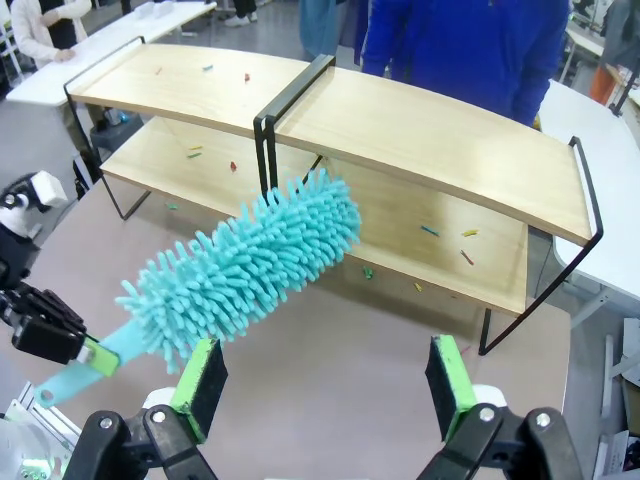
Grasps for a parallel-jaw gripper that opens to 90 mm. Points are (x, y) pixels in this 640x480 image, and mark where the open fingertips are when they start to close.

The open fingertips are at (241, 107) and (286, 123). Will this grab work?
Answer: No

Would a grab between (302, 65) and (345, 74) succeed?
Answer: No

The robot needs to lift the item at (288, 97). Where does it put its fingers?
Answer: [[276, 90], [320, 95]]

